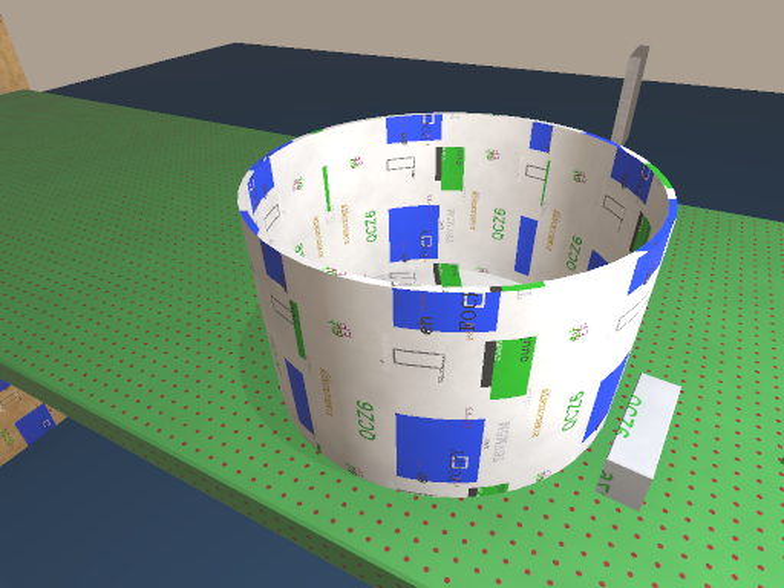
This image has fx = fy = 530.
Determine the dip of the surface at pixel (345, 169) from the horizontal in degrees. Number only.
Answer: 89
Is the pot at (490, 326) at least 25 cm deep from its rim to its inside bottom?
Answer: No.
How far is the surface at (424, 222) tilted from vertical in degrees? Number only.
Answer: 2
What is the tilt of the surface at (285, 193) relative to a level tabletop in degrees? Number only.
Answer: 89
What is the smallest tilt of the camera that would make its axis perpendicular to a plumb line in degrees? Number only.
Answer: 35
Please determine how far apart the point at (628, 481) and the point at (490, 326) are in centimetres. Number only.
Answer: 14
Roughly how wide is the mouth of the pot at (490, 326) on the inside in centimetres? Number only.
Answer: 25
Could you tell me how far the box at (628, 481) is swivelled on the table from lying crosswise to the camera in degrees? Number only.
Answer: 56
